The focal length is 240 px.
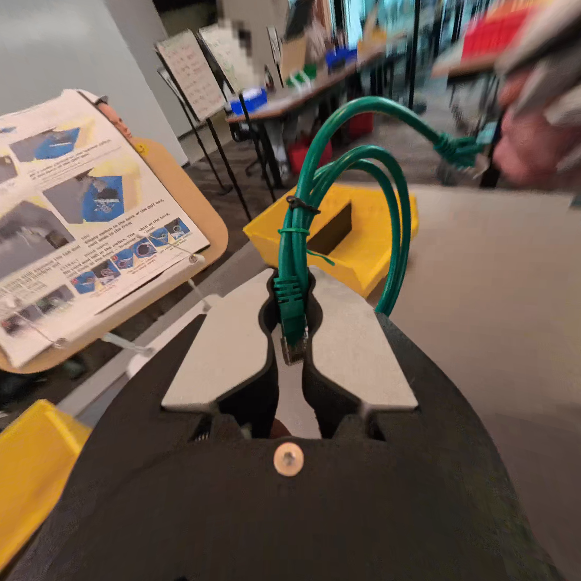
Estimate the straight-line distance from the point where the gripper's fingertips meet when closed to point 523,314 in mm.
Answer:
399

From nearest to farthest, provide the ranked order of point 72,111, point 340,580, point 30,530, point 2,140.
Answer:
point 340,580, point 30,530, point 2,140, point 72,111

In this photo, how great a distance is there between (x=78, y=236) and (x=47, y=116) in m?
0.25

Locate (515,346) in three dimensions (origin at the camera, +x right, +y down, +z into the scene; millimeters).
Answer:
(302, 75, 327)

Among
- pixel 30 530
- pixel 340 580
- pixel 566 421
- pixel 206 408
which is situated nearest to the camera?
pixel 340 580

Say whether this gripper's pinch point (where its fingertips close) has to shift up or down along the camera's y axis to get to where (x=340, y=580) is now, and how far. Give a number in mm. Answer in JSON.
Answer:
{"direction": "down", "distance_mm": 54}

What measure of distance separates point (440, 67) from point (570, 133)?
1.65 metres

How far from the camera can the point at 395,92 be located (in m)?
3.73

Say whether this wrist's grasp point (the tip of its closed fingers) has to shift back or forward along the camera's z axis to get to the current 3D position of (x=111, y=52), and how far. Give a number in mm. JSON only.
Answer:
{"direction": "forward", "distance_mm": 3107}

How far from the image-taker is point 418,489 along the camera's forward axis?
0.04m

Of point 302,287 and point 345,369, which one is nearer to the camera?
point 345,369

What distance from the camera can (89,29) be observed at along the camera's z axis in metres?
3.04

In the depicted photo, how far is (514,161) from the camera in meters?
0.15

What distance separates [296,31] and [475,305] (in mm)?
2651

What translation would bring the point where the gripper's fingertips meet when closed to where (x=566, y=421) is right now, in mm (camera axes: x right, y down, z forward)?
(299, 153, 121)

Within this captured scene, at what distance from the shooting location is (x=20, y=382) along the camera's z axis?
1.46 meters

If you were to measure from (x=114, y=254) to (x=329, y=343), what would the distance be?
38.6cm

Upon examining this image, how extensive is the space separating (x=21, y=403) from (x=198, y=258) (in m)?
2.03

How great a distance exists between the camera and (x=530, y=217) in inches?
18.57

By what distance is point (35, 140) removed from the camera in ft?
1.22

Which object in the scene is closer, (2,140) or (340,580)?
(340,580)

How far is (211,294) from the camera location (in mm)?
569

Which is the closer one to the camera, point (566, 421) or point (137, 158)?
point (566, 421)

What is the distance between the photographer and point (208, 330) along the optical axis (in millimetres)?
85

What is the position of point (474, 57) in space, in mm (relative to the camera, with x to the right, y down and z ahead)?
(884, -1118, 1171)

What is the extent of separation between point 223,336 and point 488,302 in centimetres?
44.4

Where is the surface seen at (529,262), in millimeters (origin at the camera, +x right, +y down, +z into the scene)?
(399, -47, 408)
